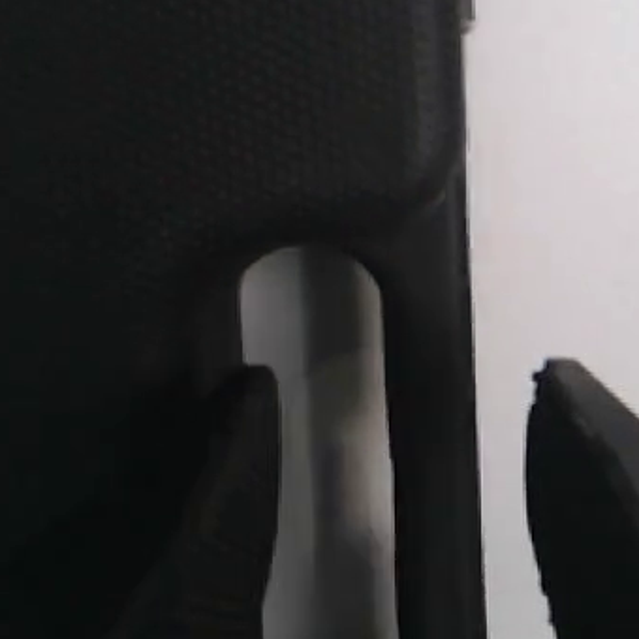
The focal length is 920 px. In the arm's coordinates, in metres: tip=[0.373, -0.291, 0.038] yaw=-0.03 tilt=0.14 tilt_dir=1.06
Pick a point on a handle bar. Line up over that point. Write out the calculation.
Handle bar: at (440, 470)
Spot straight below the gripper: (405, 444)
Offset right in the image ≈ 0.005 m
Offset up in the image ≈ -0.004 m
Image right, in the arm's axes = (cos(yaw), sin(yaw)) = (cos(-0.03), sin(-0.03)) = (1.000, -0.030)
Image up, in the arm's axes = (-sin(yaw), cos(yaw)) = (0.030, 1.000)
Move = offset right × image right + offset up × image up = 0.005 × (1.000, -0.030) + (-0.004) × (0.030, 1.000) = (0.005, -0.004) m
Goal = tip + move = (0.373, -0.291) + (0.005, -0.004) = (0.378, -0.295) m
Distance to move = √(0.005² + (-0.004)²) = 0.006 m
Lined up already (within 0.02 m)? 0.006 < 0.02, so yes
